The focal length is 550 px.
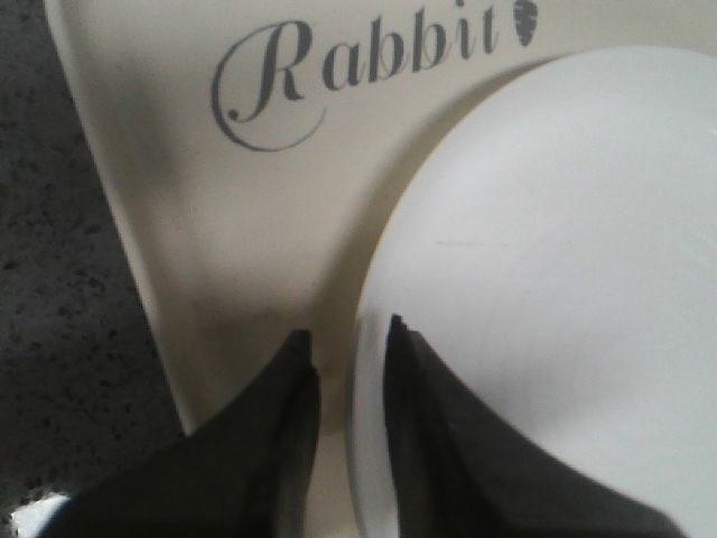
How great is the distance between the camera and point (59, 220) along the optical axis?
4.93 inches

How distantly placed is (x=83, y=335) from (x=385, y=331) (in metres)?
0.069

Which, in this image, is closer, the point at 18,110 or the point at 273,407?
the point at 273,407

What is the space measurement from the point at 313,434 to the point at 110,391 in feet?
0.154

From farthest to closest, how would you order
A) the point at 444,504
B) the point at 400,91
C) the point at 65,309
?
the point at 400,91 > the point at 65,309 > the point at 444,504

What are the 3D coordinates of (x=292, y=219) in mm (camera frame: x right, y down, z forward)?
(-17, -6, 137)

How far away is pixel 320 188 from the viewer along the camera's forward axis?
0.139 m

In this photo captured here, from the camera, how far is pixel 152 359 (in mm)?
127

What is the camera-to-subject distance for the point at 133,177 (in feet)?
0.411

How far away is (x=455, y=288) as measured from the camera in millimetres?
146

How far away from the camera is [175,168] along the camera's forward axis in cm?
13.1

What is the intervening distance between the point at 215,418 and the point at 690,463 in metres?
0.147

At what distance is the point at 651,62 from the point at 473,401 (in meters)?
0.114

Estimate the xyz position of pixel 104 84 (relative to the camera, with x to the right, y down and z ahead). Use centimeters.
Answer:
(-5.8, -3.6, 12.6)

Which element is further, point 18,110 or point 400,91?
point 400,91

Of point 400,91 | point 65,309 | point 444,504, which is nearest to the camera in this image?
point 444,504

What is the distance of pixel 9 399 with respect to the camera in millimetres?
119

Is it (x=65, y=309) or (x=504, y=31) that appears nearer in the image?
(x=65, y=309)

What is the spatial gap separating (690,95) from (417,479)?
137 millimetres

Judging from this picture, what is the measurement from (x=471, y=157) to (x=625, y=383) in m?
0.080

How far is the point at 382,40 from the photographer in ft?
0.485

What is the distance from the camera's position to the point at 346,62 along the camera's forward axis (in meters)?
0.145

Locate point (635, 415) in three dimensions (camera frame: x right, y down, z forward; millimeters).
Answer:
(80, 49, 159)
